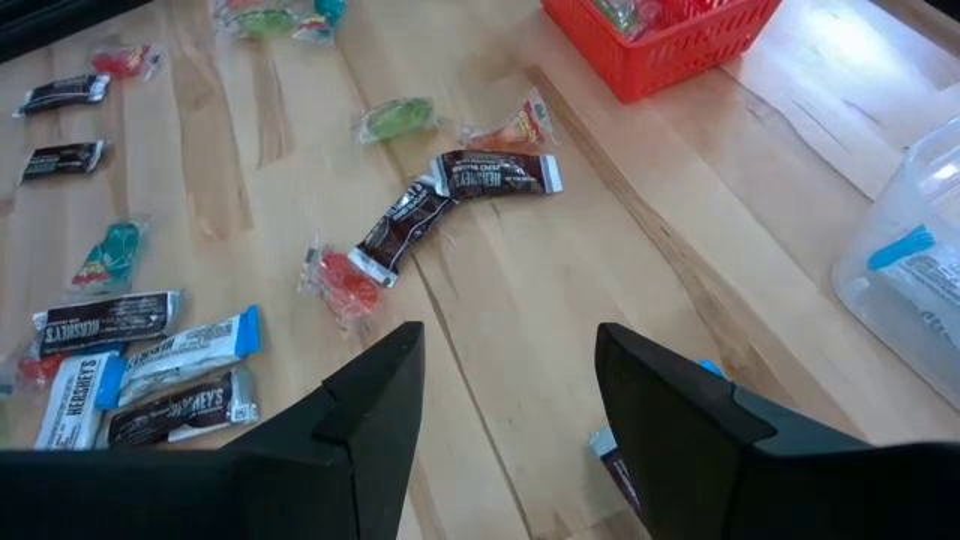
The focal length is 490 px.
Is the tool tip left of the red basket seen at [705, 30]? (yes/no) Yes.
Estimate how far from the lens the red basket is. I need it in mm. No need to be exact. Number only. 264
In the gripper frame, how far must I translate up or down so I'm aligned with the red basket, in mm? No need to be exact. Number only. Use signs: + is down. -84
